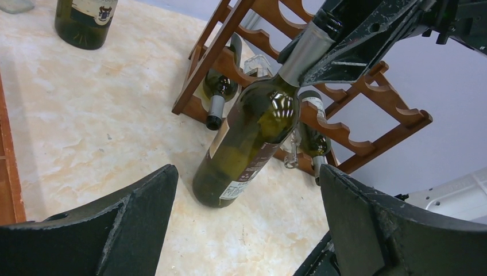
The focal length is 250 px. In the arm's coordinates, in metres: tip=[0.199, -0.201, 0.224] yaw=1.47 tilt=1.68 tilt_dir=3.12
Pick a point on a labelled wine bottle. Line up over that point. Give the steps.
Labelled wine bottle: at (220, 87)
Where the gripper would land: below the picture
Error right in the picture ≈ 0.037 m
Error up in the picture ≈ 0.341 m
Picture right, in the arm's axes = (cos(yaw), sin(yaw)) = (cos(1.47), sin(1.47)) = (0.101, 0.995)
Picture up, in the arm's axes = (-sin(yaw), cos(yaw)) = (-0.995, 0.101)
Move = error right × picture right + error up × picture up = 0.037 × (0.101, 0.995) + 0.341 × (-0.995, 0.101) = (-0.336, 0.071) m
Goal = tip + move = (0.199, -0.201) + (-0.336, 0.071) = (-0.137, -0.130) m
Length of the move = √((-0.336)² + 0.071²) = 0.343 m
Lined up before the move (within 0.02 m)? 0.343 ≥ 0.02, so no
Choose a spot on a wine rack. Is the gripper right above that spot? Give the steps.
Wine rack: at (213, 57)
Where the gripper would land: below the picture
Error right in the picture ≈ -0.015 m
Error up in the picture ≈ 0.270 m
Picture right, in the arm's axes = (cos(yaw), sin(yaw)) = (cos(1.47), sin(1.47)) = (0.101, 0.995)
Picture up, in the arm's axes = (-sin(yaw), cos(yaw)) = (-0.995, 0.101)
Move = error right × picture right + error up × picture up = -0.015 × (0.101, 0.995) + 0.270 × (-0.995, 0.101) = (-0.270, 0.012) m
Goal = tip + move = (0.199, -0.201) + (-0.270, 0.012) = (-0.071, -0.189) m
Length of the move = √((-0.270)² + 0.012²) = 0.270 m
Lined up (within 0.02 m)? 0.270 ≥ 0.02, so no
